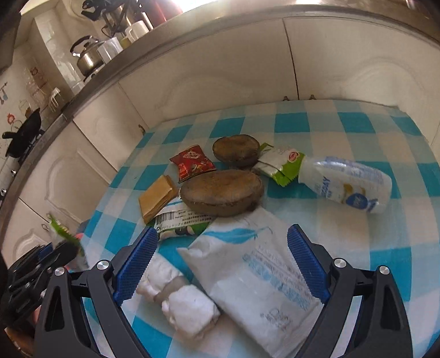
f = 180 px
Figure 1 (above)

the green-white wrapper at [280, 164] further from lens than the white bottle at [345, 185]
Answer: Yes
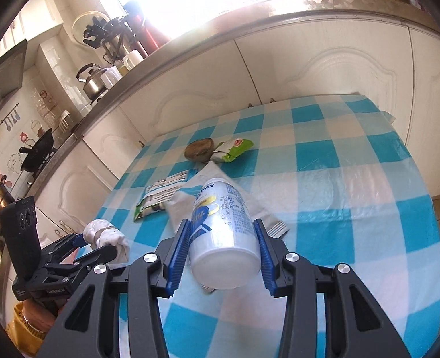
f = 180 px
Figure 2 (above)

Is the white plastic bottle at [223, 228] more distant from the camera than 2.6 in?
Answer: Yes
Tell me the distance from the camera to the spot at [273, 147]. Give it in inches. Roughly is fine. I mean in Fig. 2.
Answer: 10 in
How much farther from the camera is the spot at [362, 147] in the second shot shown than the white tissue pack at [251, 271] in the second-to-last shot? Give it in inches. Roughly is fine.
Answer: 2 in
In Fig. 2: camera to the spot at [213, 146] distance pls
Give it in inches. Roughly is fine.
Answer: 11 in
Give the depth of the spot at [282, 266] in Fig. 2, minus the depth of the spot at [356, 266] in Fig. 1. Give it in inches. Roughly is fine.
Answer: -1 in
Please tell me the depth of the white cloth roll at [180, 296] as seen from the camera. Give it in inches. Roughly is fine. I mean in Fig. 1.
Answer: 4 in
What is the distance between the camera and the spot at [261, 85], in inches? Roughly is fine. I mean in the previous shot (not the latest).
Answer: 12 in
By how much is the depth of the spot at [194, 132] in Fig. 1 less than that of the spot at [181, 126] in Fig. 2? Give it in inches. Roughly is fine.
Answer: 7 in
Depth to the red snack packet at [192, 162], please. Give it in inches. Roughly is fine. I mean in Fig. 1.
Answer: 9 in
